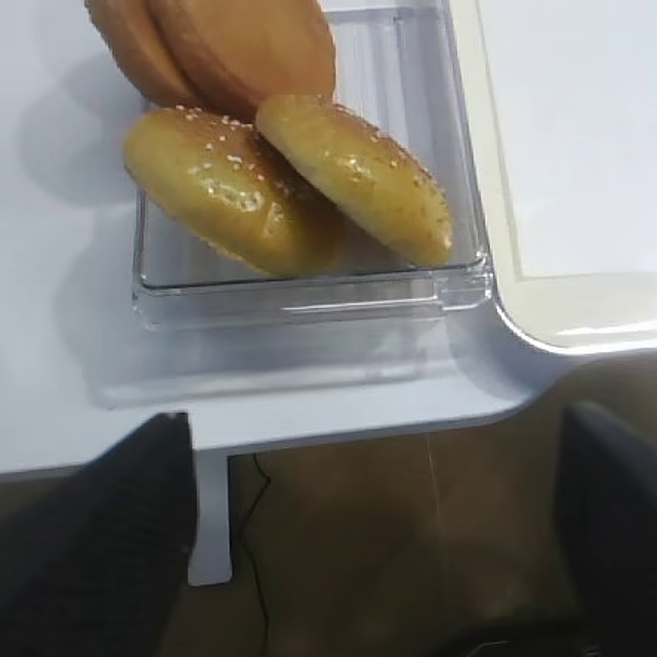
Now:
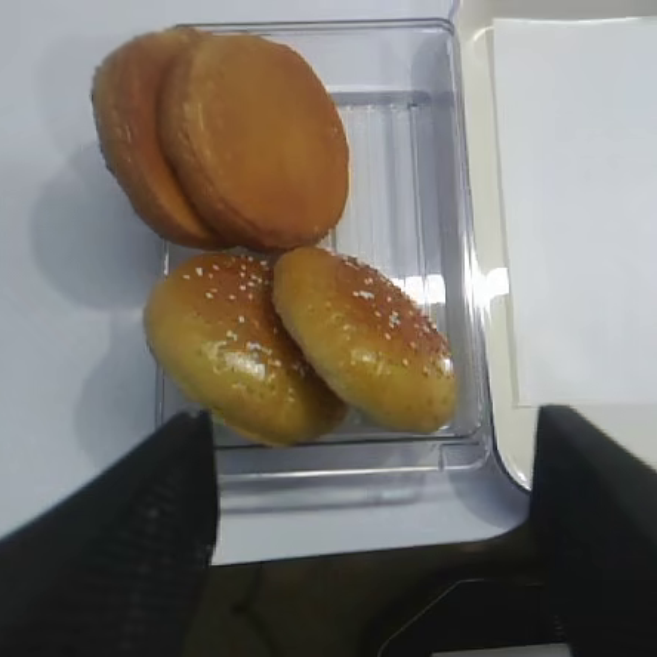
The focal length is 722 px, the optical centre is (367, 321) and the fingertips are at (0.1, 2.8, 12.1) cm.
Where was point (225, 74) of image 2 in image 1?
out of view
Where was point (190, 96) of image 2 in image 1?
out of view
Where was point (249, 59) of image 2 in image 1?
out of view
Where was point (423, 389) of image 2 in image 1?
[415, 197]
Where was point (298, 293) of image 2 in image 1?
[280, 109]
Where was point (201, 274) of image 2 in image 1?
[182, 109]
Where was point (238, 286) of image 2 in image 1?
[221, 120]
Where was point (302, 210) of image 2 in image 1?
[288, 83]
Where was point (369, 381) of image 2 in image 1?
[355, 175]
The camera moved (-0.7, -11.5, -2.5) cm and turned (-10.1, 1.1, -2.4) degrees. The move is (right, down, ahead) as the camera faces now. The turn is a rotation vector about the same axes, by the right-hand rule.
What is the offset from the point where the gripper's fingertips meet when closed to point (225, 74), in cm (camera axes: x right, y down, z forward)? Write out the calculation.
Same point in image 1: out of view, so can't triangulate
Depth ≈ 30.1 cm
Right of the camera ≈ -5.8 cm
Down from the camera ≈ -10.2 cm
Offset = (right, down, depth) − fingertips = (-5.8, -10.2, 30.1) − (0.1, 2.8, 12.1) = (-5.9, -13.0, 18.0) cm
Would the fingertips close on that exact spot? no
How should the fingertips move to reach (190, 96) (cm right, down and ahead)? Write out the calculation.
Same point in image 1: out of view, so can't triangulate
Depth ≈ 28.7 cm
Right of the camera = (x − centre x) × depth ÷ focal length = (190 − 367) × 28.7 ÷ 722 = -7.0 cm
Down from the camera = (y − centre y) × depth ÷ focal length = (96 − 321) × 28.7 ÷ 722 = -8.9 cm
Offset = (right, down, depth) − fingertips = (-7.0, -8.9, 28.7) − (0.1, 2.8, 12.1) = (-7.1, -11.7, 16.6) cm
Would the fingertips close on that exact spot? no
